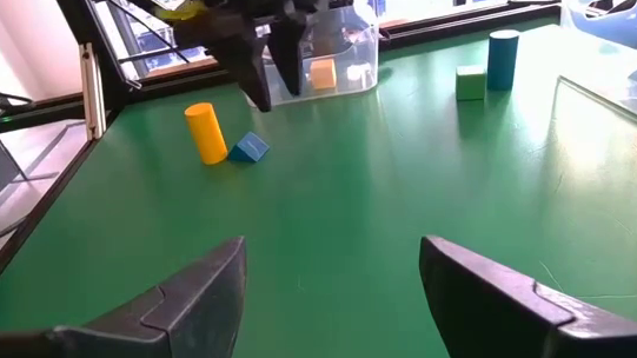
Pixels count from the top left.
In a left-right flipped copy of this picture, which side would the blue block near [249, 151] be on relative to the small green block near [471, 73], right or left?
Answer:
Right
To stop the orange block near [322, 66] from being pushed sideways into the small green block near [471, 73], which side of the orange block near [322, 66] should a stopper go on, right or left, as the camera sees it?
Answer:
Right
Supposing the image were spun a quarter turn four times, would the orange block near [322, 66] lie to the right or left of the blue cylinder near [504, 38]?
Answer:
Left
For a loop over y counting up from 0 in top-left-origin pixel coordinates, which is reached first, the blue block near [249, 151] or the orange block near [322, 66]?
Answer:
The orange block
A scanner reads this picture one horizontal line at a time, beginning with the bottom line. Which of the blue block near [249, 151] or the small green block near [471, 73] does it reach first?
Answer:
The blue block
